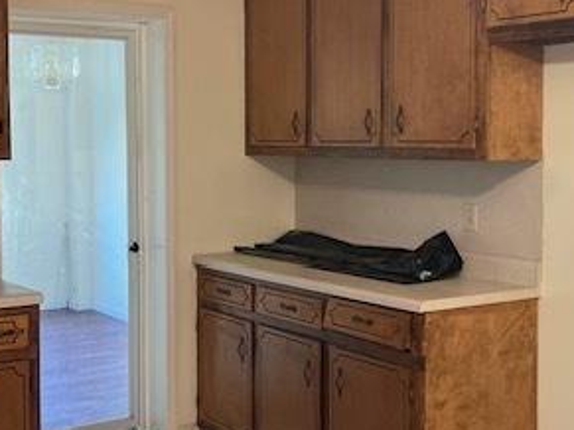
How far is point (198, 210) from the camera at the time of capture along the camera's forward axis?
14.9ft

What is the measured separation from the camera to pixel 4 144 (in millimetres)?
3655

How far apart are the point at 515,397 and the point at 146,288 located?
1.83 meters

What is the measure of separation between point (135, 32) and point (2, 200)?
1.00 meters

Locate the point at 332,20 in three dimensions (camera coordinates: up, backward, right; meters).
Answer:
(0.83, -4.10, 0.19)

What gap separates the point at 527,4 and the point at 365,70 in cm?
84

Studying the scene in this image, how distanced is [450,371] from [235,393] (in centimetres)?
125

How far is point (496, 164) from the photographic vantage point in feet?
12.4

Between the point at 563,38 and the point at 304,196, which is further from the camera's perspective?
the point at 304,196

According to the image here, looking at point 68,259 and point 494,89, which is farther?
point 68,259

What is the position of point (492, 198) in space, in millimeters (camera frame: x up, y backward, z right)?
(67, -3816, 798)

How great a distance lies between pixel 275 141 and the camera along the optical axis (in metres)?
4.47

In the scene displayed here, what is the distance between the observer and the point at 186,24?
444 cm

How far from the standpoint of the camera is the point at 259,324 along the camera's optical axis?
415cm

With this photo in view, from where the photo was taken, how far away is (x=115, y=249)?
15.6 feet

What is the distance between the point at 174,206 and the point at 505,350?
1.68 meters

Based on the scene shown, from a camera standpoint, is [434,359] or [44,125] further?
[44,125]

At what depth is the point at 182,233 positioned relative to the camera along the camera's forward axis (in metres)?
4.50

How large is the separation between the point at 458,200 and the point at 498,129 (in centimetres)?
54

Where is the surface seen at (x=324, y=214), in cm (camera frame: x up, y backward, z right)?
(1, -468, 18)

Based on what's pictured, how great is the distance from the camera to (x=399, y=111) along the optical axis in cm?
380
